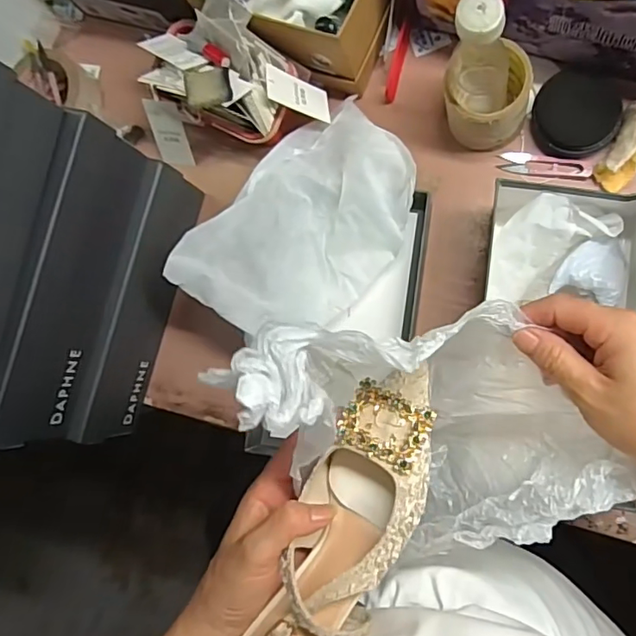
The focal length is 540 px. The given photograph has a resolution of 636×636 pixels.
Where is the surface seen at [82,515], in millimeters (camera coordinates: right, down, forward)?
(-597, 523, 1560)

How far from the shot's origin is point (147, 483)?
1.558 m

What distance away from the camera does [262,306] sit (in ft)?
1.874

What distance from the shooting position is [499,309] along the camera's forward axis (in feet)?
0.994

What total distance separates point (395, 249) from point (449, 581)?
1.082 feet

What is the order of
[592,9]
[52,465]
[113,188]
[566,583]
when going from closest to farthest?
[566,583] < [592,9] < [113,188] < [52,465]

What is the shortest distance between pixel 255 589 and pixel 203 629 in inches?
1.65

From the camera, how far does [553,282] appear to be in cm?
50.9

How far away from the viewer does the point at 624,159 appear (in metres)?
0.516

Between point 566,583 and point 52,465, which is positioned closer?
point 566,583

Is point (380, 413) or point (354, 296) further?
point (354, 296)

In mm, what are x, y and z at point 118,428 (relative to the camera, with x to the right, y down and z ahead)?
(-210, 122, 646)

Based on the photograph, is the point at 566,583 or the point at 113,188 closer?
the point at 566,583

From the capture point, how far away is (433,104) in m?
0.622

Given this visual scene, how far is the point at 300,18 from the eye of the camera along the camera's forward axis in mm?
576

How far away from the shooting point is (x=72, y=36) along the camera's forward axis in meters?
0.771

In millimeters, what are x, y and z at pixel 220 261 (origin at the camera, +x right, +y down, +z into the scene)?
(-91, -57, 570)

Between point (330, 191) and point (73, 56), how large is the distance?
40.5 cm

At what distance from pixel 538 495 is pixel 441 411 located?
0.279 feet

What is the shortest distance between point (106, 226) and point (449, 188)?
1.167 feet

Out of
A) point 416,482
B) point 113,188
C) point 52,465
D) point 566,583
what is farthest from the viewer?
point 52,465

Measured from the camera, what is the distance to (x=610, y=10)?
0.452 meters

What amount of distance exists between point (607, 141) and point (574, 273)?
0.160m
